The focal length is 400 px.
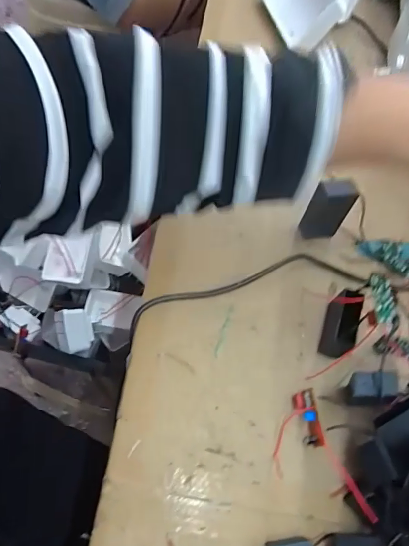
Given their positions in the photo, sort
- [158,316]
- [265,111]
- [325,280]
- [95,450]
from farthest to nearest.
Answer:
[95,450] → [325,280] → [158,316] → [265,111]

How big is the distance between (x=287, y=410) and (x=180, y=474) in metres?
0.10

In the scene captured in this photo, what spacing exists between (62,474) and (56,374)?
2.045 ft

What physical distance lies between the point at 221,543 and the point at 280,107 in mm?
273

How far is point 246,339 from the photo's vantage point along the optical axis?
0.32m

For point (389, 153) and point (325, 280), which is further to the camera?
point (325, 280)

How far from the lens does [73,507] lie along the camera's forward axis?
39.2 centimetres

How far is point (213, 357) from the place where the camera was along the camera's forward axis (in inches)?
12.12

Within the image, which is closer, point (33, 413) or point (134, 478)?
point (134, 478)

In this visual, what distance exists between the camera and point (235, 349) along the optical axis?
0.32 m

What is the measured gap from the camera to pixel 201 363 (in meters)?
0.30

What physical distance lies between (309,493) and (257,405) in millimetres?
75

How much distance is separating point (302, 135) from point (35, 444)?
0.42 m

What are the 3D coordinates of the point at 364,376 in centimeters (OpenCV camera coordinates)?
(10.9, 7.7, 26.9)

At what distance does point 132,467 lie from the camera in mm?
257

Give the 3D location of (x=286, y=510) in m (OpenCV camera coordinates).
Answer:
(0.060, 0.176, 0.258)

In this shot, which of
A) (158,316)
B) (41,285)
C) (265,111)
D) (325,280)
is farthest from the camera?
(41,285)

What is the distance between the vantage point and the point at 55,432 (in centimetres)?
45.2

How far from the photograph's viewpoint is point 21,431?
437mm

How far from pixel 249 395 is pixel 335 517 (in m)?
0.11

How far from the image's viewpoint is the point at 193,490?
256mm

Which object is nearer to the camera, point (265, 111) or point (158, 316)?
point (265, 111)

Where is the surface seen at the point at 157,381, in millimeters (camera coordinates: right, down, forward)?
(-37, 89, 292)
